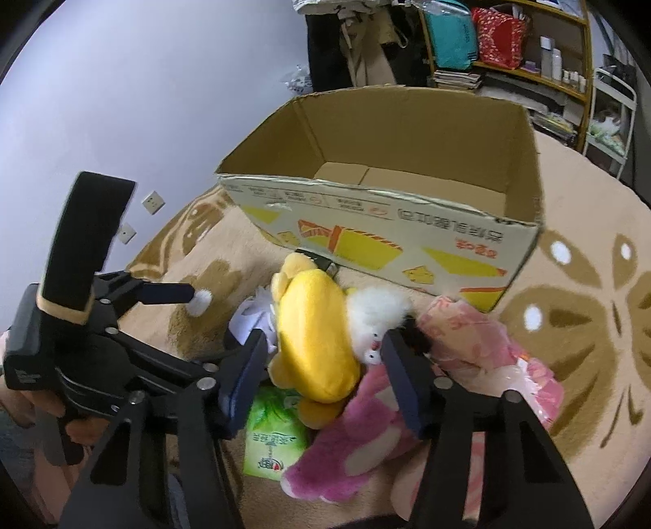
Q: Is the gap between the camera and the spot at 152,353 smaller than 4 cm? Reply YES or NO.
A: NO
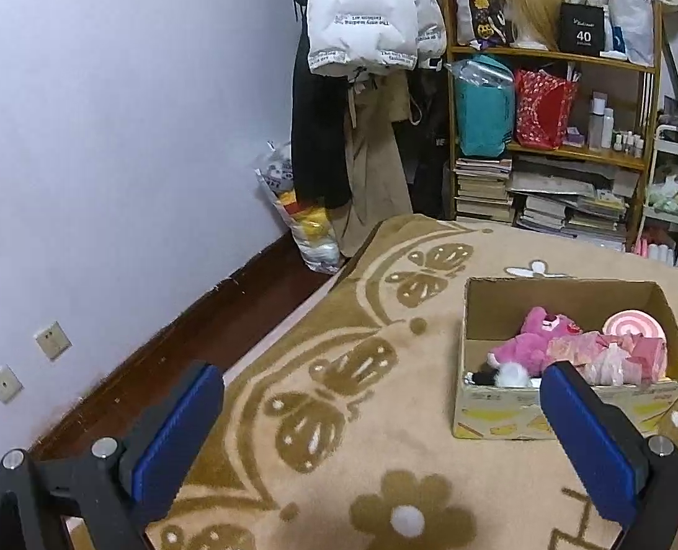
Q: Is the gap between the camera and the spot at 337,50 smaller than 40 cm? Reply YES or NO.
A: NO
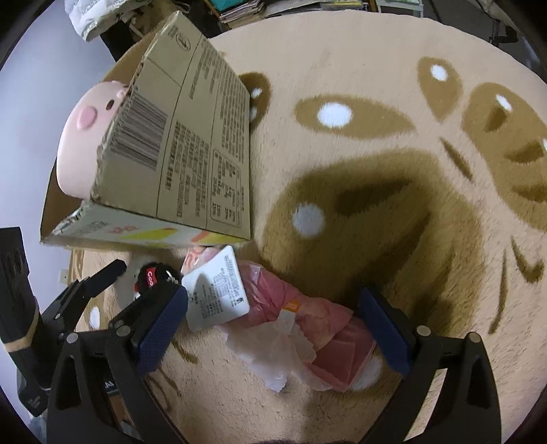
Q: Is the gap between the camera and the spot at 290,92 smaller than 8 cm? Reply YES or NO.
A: NO
